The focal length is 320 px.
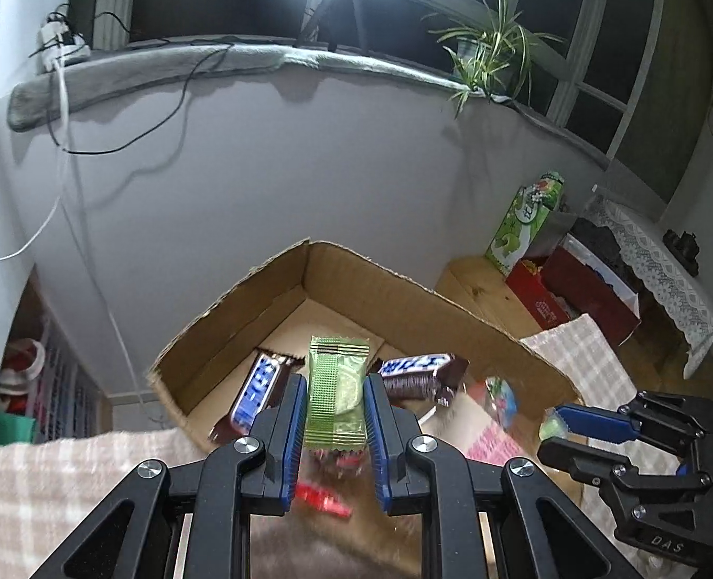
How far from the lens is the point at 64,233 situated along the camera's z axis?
0.37 meters

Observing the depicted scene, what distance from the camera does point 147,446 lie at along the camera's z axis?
15.9cm

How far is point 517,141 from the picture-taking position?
2.106 ft

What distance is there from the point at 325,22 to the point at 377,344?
1.674 feet

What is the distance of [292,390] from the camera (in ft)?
0.35

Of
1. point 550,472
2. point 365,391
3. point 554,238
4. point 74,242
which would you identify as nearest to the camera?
point 365,391

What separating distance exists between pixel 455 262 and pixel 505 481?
0.85 m

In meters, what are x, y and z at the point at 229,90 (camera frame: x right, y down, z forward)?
(-0.173, -0.284, 0.368)

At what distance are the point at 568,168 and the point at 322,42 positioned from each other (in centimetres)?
79.2

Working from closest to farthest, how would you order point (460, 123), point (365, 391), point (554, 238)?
point (365, 391)
point (460, 123)
point (554, 238)

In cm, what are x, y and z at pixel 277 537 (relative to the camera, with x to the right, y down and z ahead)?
(-4.4, 14.6, 14.4)

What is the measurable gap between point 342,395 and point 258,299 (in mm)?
127

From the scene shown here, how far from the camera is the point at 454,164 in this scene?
628mm

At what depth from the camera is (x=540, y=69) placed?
131.6 centimetres

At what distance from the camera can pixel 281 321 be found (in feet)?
0.84

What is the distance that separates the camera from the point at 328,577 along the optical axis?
132 mm

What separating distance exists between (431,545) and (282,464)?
4.3 cm

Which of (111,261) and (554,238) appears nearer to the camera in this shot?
(111,261)

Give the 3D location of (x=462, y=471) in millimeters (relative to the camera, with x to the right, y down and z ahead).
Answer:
(27, 44, 67)

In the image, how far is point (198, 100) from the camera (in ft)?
1.17

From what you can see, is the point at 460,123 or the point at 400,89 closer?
the point at 400,89

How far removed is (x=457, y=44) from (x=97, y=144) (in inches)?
27.18

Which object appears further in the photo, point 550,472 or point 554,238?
point 554,238
